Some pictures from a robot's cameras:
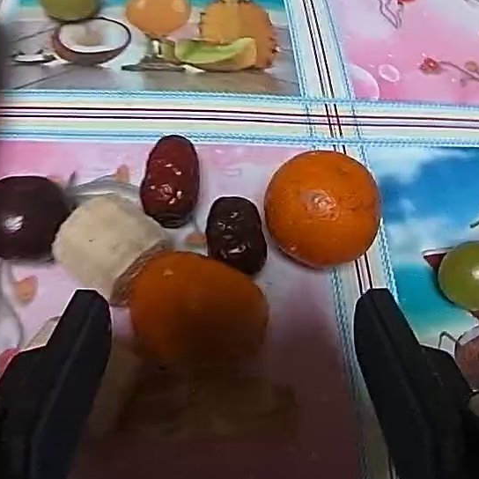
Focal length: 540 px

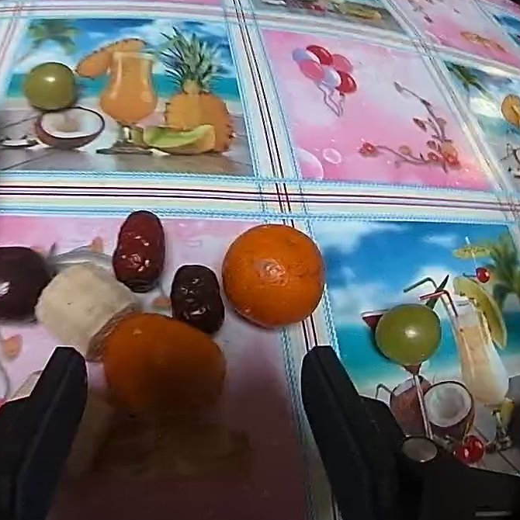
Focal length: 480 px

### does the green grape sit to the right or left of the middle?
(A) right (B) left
(A)

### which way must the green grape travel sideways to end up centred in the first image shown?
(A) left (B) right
(A)

